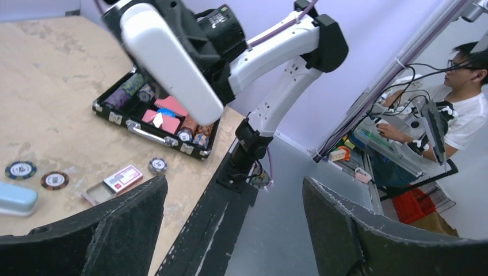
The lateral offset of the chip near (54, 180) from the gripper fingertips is 34 centimetres left.
